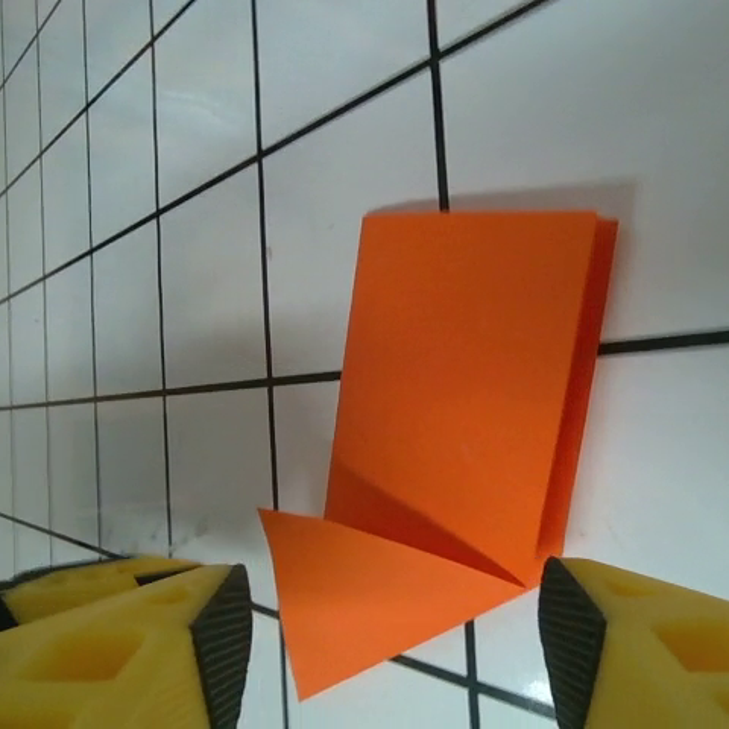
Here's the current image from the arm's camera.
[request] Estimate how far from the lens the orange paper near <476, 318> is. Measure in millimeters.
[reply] 177 mm
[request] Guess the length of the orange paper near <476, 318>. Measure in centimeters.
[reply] 14.6 cm
